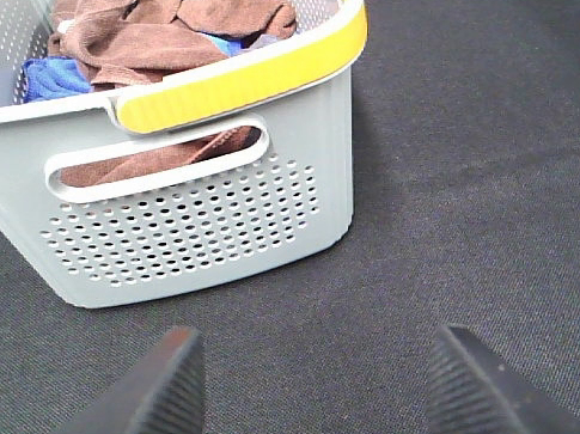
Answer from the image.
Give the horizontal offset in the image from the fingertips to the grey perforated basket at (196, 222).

Left 7.0 centimeters.

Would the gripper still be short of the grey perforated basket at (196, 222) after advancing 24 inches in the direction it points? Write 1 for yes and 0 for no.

0

